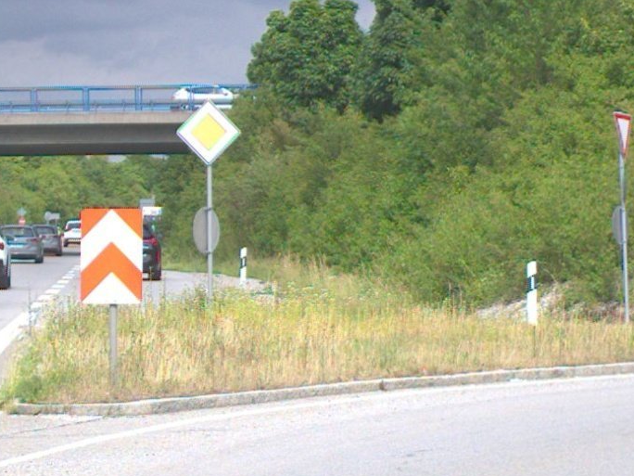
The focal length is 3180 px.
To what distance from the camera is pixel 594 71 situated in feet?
211

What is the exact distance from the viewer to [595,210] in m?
53.5

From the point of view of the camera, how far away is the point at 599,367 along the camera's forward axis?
100 ft

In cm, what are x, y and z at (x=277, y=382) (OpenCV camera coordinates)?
(-32, 118, 2614)

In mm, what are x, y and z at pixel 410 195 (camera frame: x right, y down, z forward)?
(2191, -1000, 74707)

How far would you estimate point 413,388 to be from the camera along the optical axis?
90.4 ft

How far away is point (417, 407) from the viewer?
25054mm

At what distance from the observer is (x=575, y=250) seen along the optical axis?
54986 mm

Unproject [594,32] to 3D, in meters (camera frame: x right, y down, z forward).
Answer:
(5.59, -4.13, 64.41)

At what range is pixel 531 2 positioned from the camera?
214 ft

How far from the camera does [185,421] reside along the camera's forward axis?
23.2 m

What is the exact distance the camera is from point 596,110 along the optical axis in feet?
192
